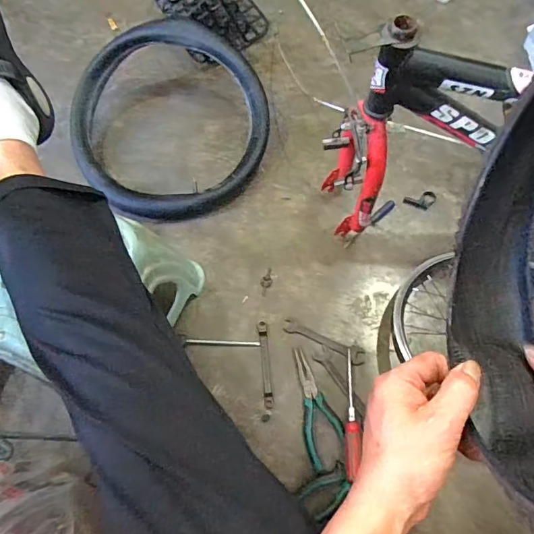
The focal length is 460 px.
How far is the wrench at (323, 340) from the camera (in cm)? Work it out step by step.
Edges: (284, 321), (364, 359)
True span parallel to the image plane ≈ 15.1 cm
Apparent span = √((364 - 284)² + (359 - 321)²) = 89 px
Depth = focal length · true span / apparent span = 460 · 15.1 / 89 = 78.0 cm
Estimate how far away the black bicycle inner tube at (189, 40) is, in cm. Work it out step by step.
Edges: (169, 17), (169, 221)
True span parallel to the image plane ≈ 38.8 cm
Apparent span = 221 - 17 = 204 px
Depth = focal length · true span / apparent span = 460 · 38.8 / 204 = 87.5 cm
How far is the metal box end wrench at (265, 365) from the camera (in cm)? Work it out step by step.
Edges: (262, 321), (268, 416)
True span parallel to the image plane ≈ 15.8 cm
Apparent span = √((268 - 262)² + (416 - 321)²) = 95 px
Depth = focal length · true span / apparent span = 460 · 15.8 / 95 = 76.5 cm
